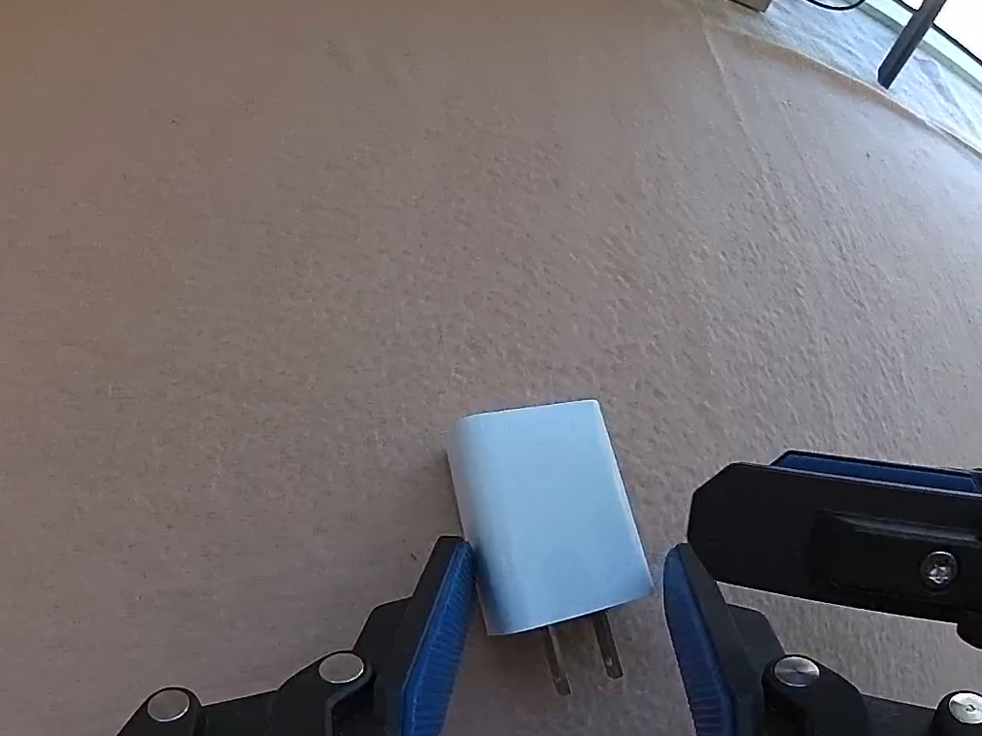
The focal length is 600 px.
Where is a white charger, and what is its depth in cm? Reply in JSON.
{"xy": [536, 473], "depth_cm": 12.0}
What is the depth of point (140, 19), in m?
0.155
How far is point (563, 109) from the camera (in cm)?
20.7
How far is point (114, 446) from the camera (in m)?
0.111
